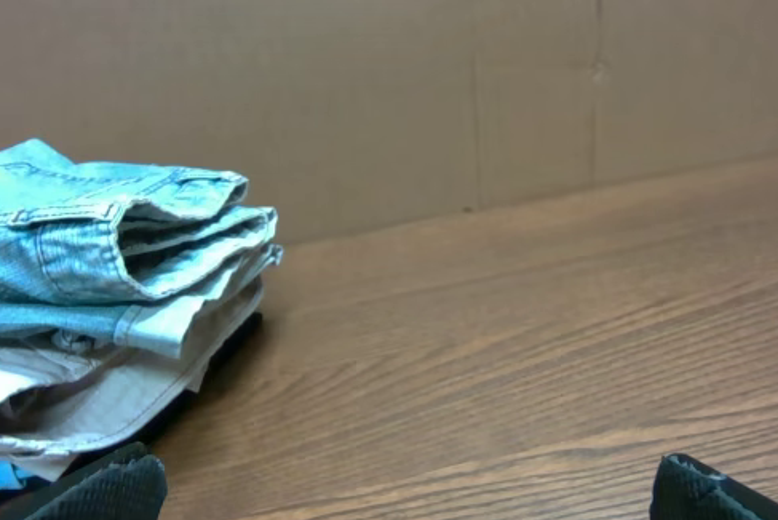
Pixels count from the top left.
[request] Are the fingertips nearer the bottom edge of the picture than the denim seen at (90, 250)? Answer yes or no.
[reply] yes
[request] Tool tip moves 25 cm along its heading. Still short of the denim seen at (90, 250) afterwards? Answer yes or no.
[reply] no
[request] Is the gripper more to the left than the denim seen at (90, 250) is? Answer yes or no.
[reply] no
